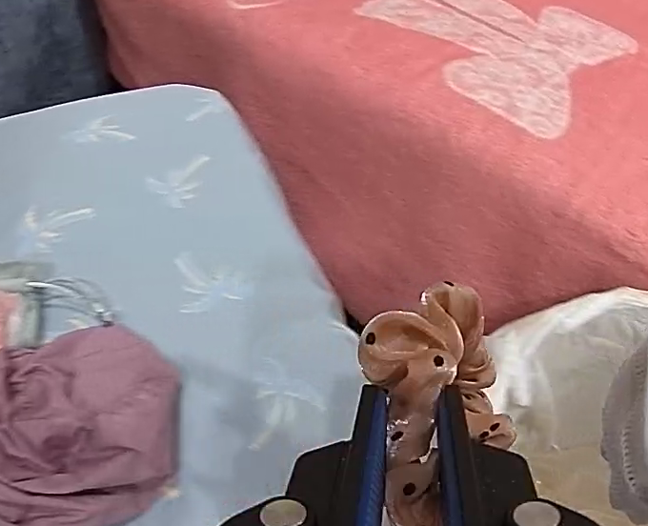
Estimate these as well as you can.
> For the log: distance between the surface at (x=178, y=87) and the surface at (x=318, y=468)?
43.1 cm
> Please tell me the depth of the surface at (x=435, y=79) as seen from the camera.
42.4 cm
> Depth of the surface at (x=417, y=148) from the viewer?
42.5 cm
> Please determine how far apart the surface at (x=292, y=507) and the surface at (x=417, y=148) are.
37.1 cm
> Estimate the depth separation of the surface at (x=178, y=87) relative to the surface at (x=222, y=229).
10.0 cm
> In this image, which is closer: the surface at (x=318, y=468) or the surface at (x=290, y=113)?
The surface at (x=318, y=468)
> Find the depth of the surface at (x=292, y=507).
8.3 cm
